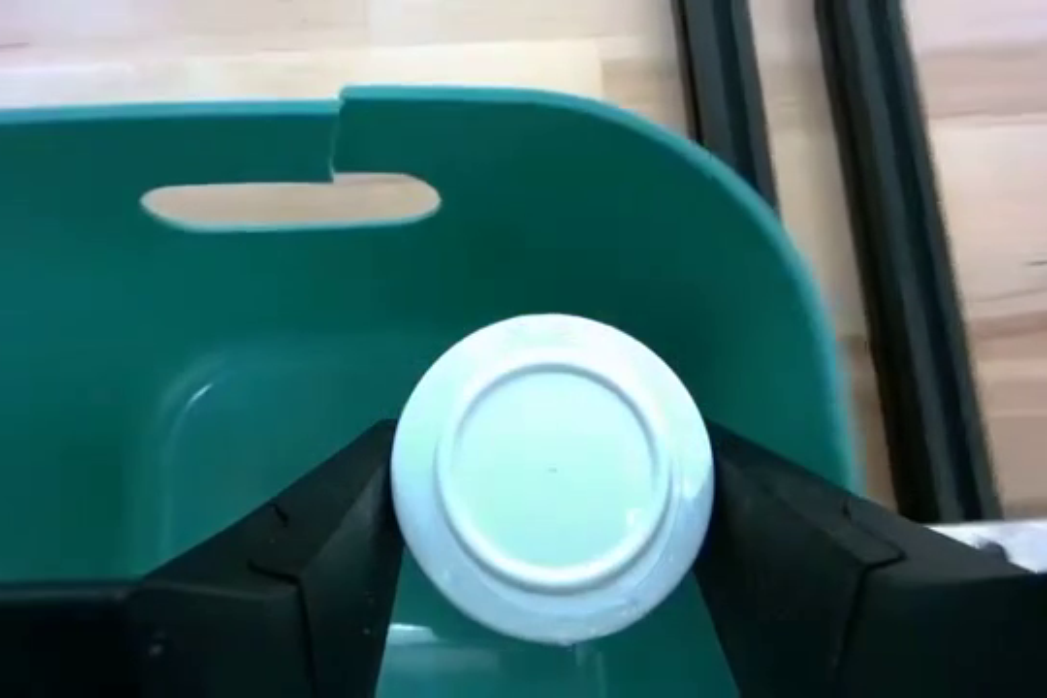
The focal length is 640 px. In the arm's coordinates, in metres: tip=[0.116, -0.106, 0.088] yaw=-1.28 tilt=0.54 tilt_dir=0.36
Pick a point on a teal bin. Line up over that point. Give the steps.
Teal bin: at (107, 369)
Going straight down, the gripper lands at: (553, 452)
Offset right in the picture ≈ -0.123 m
Offset up in the picture ≈ 0.024 m
Picture right, in the arm's axes = (cos(yaw), sin(yaw)) = (cos(-1.28), sin(-1.28)) = (0.287, -0.958)
Picture up, in the arm's axes = (-sin(yaw), cos(yaw)) = (0.958, 0.287)
Move = offset right × picture right + offset up × picture up = -0.123 × (0.287, -0.958) + 0.024 × (0.958, 0.287) = (-0.012, 0.125) m
Target = tip + move = (0.116, -0.106) + (-0.012, 0.125) = (0.104, 0.019) m
Distance to move = √((-0.012)² + 0.125²) = 0.126 m
Lined up before the move (within 0.02 m)? 0.126 ≥ 0.02, so no
